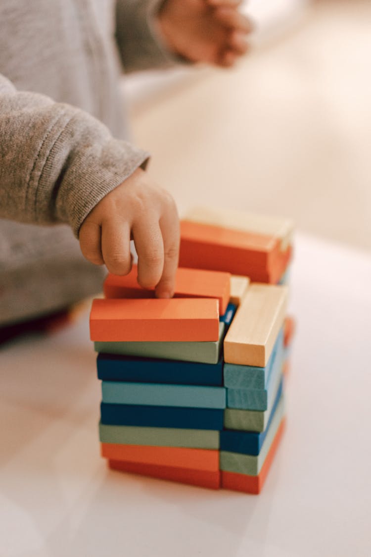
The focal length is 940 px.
Question: From this vantage point, how far off is the navy blue block seen at x=158, y=370 (inches)?
Answer: 18.4

Question: Can the hand, opened 1.6 inches, get around the wooden block tower seen at x=199, y=358? Return a boolean.
Answer: false

Question: Between the beige wooden block seen at x=245, y=222 and the wooden block tower seen at x=199, y=358, what's closest to the camera?
Answer: wooden block tower

Question: how long is the navy blue block seen at x=158, y=370 actually, not in the image
In inches, please.
Answer: 2.5

Question: Roughly how long would you say the beige wooden block seen at x=245, y=222 is (inches)?
Answer: 2.5

